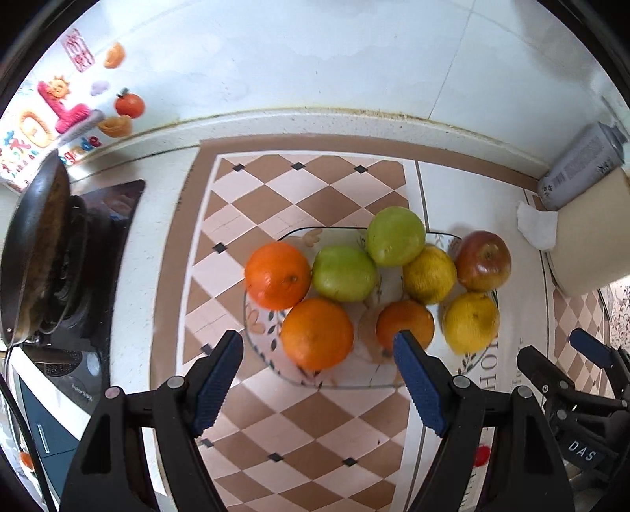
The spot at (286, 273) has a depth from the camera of 19.7 centimeters.
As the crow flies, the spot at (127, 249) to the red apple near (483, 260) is 44.1 centimeters.
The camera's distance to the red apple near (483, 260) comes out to 18.4 centimeters.
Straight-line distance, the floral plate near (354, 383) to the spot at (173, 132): 41.9 centimeters.
